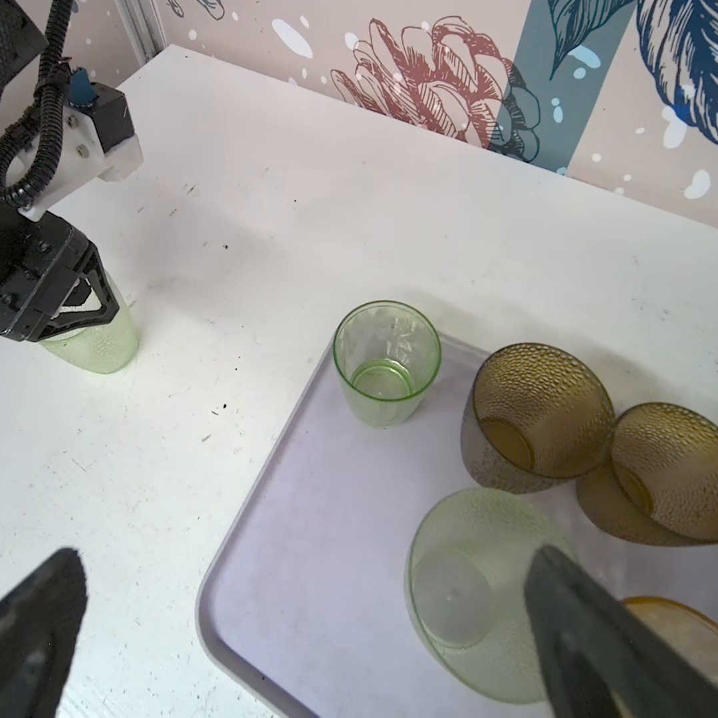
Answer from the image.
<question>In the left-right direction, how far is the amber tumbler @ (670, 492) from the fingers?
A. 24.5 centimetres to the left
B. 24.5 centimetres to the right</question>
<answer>B.</answer>
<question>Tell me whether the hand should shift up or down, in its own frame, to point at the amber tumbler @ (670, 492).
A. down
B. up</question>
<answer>A.</answer>
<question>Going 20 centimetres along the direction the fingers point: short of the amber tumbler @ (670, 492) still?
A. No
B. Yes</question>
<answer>A.</answer>
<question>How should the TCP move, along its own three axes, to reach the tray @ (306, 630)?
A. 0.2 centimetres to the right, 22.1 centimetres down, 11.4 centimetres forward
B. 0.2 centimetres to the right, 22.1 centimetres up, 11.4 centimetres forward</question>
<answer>A.</answer>
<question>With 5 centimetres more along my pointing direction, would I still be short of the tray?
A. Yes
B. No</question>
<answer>A.</answer>
